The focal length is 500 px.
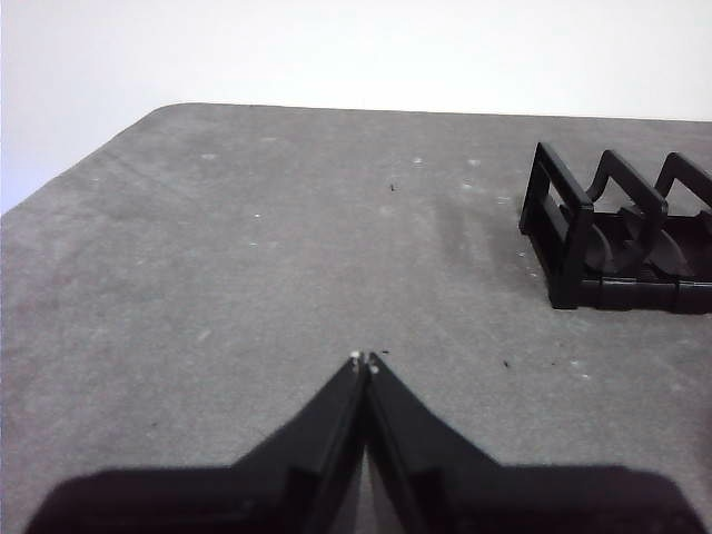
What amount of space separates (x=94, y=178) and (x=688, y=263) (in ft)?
1.750

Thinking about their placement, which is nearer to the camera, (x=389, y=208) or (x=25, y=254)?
(x=25, y=254)

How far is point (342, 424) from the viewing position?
0.092 metres

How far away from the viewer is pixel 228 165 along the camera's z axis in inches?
21.77

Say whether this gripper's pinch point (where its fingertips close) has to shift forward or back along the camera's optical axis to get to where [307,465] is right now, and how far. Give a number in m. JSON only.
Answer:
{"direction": "back", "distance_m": 0.045}

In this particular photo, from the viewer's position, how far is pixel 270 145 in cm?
60.8

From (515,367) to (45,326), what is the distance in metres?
0.293

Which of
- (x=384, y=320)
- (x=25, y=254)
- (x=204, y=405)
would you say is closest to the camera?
(x=204, y=405)

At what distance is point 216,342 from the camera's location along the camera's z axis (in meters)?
0.314

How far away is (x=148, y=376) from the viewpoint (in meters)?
0.288

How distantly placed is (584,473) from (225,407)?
0.795 feet

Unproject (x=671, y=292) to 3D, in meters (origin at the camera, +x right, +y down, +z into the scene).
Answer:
(0.211, 0.017, 0.349)

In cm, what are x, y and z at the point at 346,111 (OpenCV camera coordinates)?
(-2.6, -22.8, 73.7)

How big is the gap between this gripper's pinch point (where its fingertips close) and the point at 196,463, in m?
0.157

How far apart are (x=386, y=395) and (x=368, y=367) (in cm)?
1.6

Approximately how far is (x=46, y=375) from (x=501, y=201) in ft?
1.303

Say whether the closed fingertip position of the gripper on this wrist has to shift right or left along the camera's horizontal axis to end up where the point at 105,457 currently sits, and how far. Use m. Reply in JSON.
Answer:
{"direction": "left", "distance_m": 0.125}

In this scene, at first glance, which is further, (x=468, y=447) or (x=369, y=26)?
(x=369, y=26)

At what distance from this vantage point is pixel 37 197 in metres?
0.474

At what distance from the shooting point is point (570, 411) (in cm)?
27.6

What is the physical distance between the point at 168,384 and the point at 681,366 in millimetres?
303

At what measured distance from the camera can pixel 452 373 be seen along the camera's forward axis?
29.8cm

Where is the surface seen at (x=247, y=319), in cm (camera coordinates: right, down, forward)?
(-7.7, 3.4, 33.2)

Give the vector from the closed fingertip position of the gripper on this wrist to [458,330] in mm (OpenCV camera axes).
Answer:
(61, 12, 207)

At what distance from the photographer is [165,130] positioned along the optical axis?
2.115 ft

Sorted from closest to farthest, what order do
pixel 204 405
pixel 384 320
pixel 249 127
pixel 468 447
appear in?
pixel 468 447 → pixel 204 405 → pixel 384 320 → pixel 249 127
